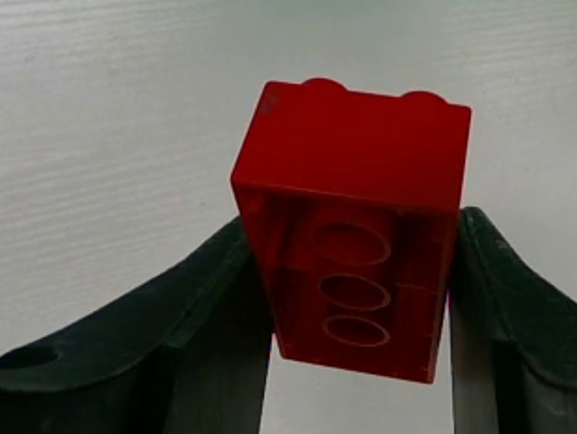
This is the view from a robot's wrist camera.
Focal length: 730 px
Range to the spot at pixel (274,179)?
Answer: Approx. 102 millimetres.
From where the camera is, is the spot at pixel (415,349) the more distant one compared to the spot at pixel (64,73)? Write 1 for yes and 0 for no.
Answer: 0
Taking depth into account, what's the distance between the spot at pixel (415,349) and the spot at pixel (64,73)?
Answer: Approx. 236 millimetres.
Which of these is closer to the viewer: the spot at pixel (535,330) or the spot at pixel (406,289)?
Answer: The spot at pixel (535,330).
